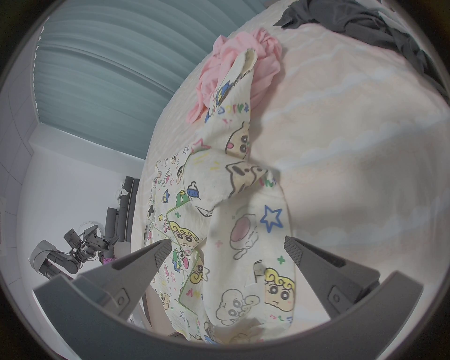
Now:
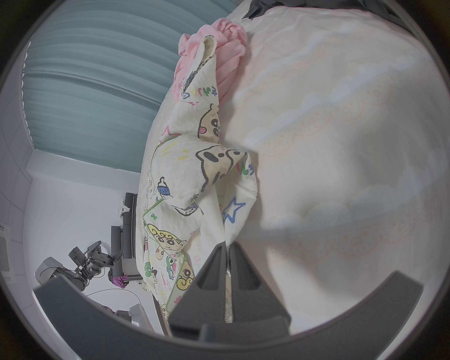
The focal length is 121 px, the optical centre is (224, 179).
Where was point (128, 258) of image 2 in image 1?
[120, 241]
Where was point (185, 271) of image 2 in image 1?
[199, 266]
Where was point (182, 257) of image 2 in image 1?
[195, 253]
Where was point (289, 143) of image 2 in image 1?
[313, 178]
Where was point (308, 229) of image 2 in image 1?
[316, 246]
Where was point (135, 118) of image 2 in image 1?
[145, 103]
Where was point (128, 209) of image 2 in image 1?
[126, 193]
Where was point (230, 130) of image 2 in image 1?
[257, 148]
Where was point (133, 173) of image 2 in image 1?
[135, 158]
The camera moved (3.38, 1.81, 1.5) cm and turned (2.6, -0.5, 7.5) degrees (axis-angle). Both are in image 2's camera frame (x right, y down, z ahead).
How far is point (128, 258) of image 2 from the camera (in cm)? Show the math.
Match in image 1: (120, 241)
Lens distortion: too large to triangulate
Estimated depth ≈ 143.3 cm
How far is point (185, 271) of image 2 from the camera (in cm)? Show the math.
Match in image 1: (199, 266)
Lens distortion: too large to triangulate
Estimated depth ≈ 13.5 cm
